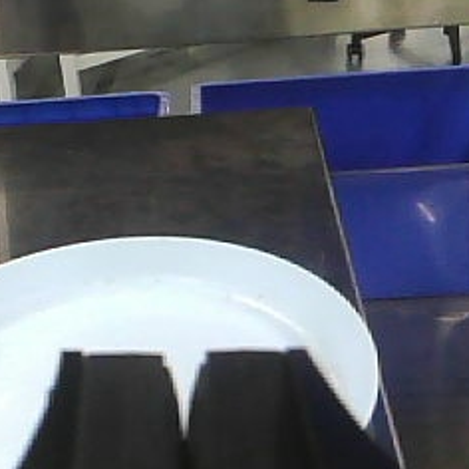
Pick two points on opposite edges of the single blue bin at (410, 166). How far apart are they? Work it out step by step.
Physical size ≈ 28.8 cm
Endpoints: (406, 70), (417, 296)
Size in pixels = √((417 - 406)² + (296 - 70)²) = 226 px
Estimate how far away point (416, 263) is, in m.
1.13
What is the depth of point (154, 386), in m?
0.11
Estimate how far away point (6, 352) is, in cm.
39.1
